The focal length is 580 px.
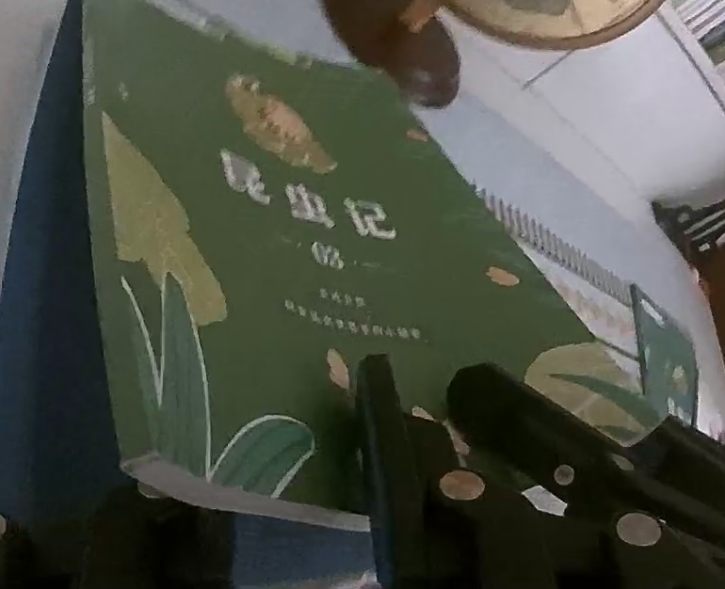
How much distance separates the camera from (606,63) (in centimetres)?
54.9

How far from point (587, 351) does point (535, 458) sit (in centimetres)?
6.3

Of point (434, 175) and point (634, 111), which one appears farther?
point (634, 111)

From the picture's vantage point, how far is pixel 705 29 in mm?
547

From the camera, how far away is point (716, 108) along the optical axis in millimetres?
589

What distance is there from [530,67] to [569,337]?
1.539 feet

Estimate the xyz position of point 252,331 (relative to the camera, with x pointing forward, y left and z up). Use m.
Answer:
(0.123, 0.023, -0.008)

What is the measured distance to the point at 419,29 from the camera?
0.41 m

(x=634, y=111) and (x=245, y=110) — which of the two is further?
(x=634, y=111)

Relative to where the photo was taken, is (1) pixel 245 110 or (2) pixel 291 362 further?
(1) pixel 245 110

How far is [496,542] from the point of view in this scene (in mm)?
71

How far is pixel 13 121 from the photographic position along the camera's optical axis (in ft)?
0.64

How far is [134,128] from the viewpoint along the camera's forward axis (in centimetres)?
13.9

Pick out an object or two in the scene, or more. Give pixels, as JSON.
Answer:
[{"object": "thicker blue book", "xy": [45, 304]}, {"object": "green book", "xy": [262, 238]}]

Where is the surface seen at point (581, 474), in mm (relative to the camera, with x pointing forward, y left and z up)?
(117, -48, -41)

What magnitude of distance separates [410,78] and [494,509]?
0.36 meters

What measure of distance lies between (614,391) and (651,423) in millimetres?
16

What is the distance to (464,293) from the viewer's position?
18.6 centimetres
